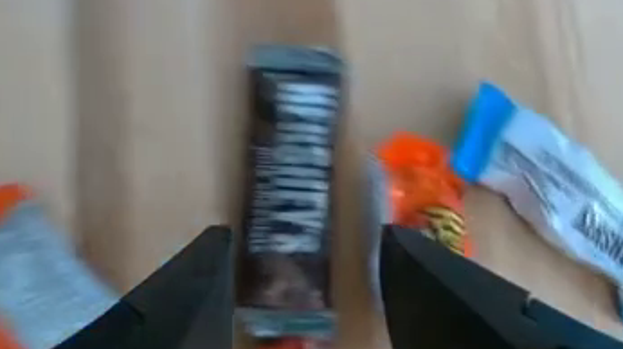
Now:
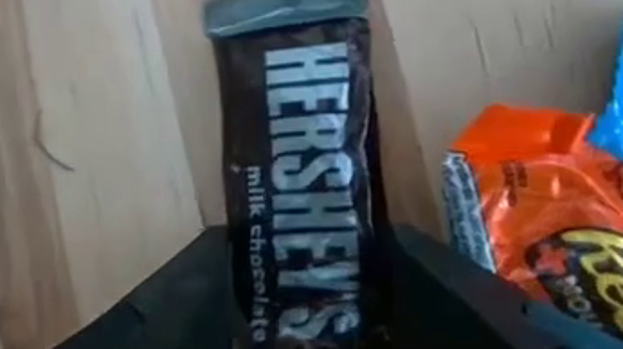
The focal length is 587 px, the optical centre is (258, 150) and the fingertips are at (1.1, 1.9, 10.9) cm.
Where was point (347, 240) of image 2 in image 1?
[318, 197]
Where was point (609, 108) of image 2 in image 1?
[460, 149]
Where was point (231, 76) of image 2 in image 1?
[257, 92]
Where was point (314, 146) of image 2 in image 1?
[303, 139]
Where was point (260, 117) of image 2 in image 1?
[271, 119]
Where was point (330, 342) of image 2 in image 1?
[300, 257]
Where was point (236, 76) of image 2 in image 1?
[261, 92]
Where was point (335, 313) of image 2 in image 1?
[306, 240]
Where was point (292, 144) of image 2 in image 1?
[292, 138]
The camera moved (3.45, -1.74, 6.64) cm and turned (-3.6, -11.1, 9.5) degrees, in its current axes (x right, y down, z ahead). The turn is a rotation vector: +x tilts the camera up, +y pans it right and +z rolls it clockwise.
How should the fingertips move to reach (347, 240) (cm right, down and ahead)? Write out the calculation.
Same point in image 1: (318, 197)
Lens distortion: small
With the camera's turn undone = (318, 197) rotated by (3.6, 11.1, -9.5) degrees = (440, 141)
Disparity in y = 141 - 240 = -99 px
Pixels from centre = 141 - 150 = -9 px
Depth = (focal length * move down - pixels from centre * move ahead) / disparity = (587 * (-1.74) - (-9) * 6.64) / (-99) = (-1021.38 - (-59.76)) / (-99) = -961.62 / (-99) = 9.7 cm
Right of the camera = (x - centre x) * depth / focal length = (347 - 258) * 9.7 / 587 = 1.5 cm
Down from the camera = (y - centre y) * depth / focal length = (240 - 150) * 9.7 / 587 = 1.5 cm
Offset = (right, down, depth) - fingertips = (1.5, 1.5, 9.7) - (1.1, 1.9, 10.9) = (0.4, -0.4, -1.2) cm
Between the fingers? yes
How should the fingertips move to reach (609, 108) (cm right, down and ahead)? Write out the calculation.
Same point in image 1: (460, 149)
Lens distortion: small
With the camera's turn undone = (460, 149) rotated by (3.6, 11.1, -9.5) degrees = (592, 64)
Disparity in y = 64 - 108 = -44 px
Pixels from centre = 64 - 150 = -86 px
Depth = (focal length * move down - pixels from centre * move ahead) / disparity = (587 * (-1.74) - (-86) * 6.64) / (-44) = (-1021.38 - (-571.04)) / (-44) = -450.34 / (-44) = 10.2 cm
Right of the camera = (x - centre x) * depth / focal length = (609 - 258) * 10.2 / 587 = 6.1 cm
Down from the camera = (y - centre y) * depth / focal length = (108 - 150) * 10.2 / 587 = -0.7 cm
Offset = (right, down, depth) - fingertips = (6.1, -0.7, 10.2) - (1.1, 1.9, 10.9) = (5.0, -2.6, -0.7) cm
Between the fingers? no
